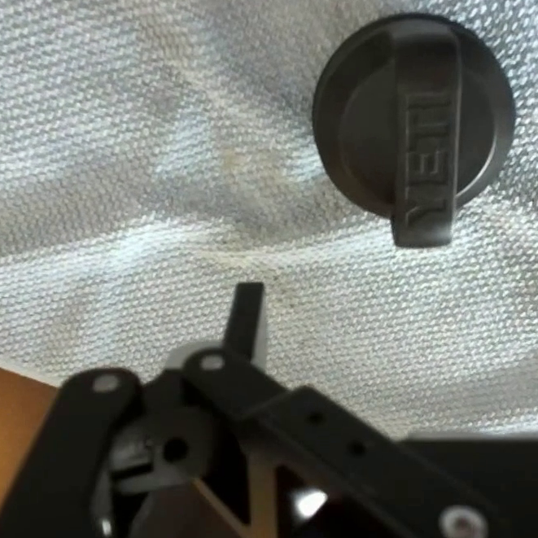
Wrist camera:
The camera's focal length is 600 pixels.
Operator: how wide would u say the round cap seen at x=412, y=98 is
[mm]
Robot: 75 mm
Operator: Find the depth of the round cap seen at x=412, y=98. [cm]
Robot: 18.1 cm
